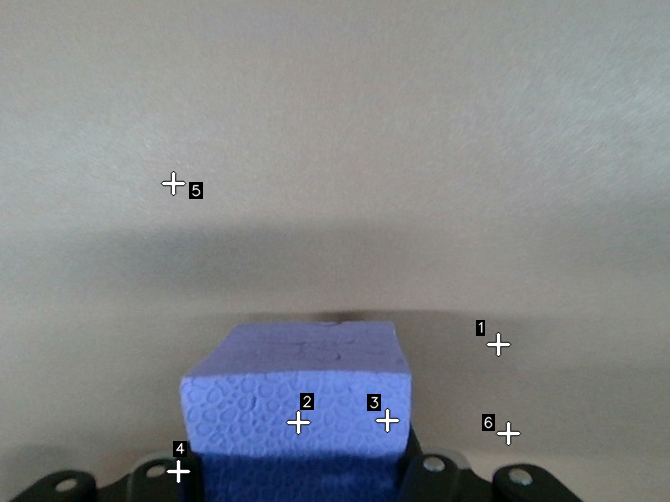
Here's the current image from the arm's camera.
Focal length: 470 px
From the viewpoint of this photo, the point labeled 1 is 0.196 m away.
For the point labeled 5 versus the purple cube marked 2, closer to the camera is the purple cube marked 2.
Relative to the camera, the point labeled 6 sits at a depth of 0.201 m.
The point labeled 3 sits 0.117 m from the camera.
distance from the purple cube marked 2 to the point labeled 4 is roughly 0.031 m
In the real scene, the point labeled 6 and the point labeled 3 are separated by 0.110 m, point to point.
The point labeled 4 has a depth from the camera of 0.114 m.
